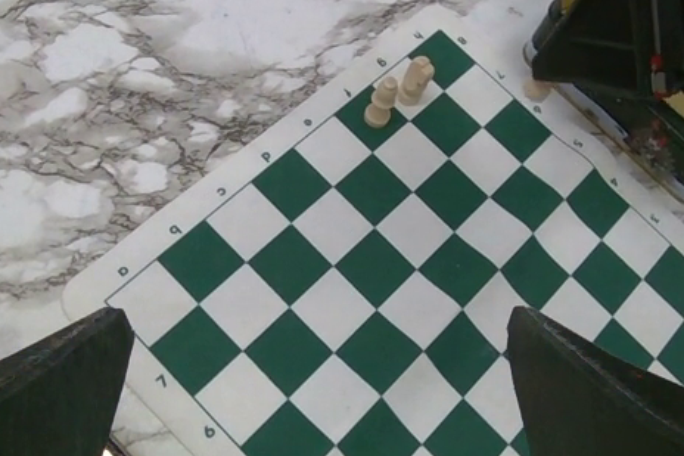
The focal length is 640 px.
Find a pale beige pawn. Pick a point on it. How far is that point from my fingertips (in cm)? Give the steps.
Where the fingertips would meet: pixel (316, 321), depth ~ 14.9 cm
Pale beige pawn: pixel (379, 108), depth ~ 42.1 cm
Ahead = object depth - fingertip depth = 42.1 - 14.9 = 27.2 cm
Right of the fingertips ~ 2.8 cm
Down from the fingertips ~ -10.6 cm
Total distance = sqrt(ahead**2 + right**2 + down**2) = sqrt(27.2**2 + 2.8**2 + (-10.6)**2) = 29.3 cm
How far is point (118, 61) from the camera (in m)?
0.411
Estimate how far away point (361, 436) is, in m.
0.356
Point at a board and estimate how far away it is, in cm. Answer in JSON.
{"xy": [317, 288], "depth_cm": 38.1}
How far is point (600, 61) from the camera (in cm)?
31.2
